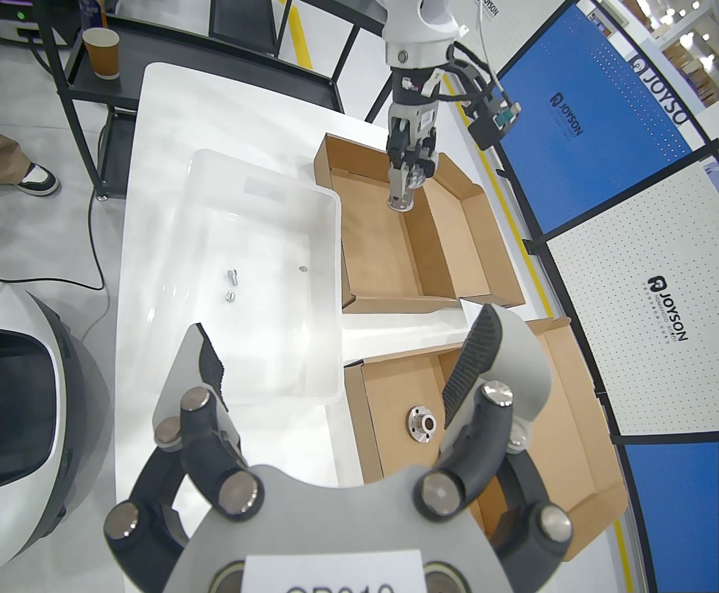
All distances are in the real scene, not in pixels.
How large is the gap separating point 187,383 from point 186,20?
7.340ft

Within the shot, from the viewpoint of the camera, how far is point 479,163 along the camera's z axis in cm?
215.5

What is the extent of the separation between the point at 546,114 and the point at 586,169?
571 mm

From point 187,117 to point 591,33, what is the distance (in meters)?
2.908

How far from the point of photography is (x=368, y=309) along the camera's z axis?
450 mm

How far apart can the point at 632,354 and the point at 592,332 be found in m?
0.252

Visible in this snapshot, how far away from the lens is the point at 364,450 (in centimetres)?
34.3

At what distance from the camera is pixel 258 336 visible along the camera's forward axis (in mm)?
368

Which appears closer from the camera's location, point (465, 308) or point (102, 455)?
point (465, 308)

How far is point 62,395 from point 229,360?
0.471m

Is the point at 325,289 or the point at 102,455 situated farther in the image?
the point at 102,455

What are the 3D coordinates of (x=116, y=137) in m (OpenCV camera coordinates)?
(-0.937, -0.616, 1.006)

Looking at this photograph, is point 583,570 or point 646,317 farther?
point 646,317

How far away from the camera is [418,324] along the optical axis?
51.4 centimetres

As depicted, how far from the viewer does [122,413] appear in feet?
0.901

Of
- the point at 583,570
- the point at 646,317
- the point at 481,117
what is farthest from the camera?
the point at 646,317

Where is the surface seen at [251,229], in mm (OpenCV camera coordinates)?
(-157, -95, 414)

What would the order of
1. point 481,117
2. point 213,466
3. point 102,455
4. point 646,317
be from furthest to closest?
point 646,317 → point 102,455 → point 481,117 → point 213,466

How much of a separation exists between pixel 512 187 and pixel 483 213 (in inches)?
80.28

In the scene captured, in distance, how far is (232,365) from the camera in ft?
1.121

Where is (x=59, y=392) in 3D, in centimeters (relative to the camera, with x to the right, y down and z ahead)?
(-58.3, 19.8, 50.2)

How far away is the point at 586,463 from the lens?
0.446 metres

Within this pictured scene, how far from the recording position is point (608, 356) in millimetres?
1748
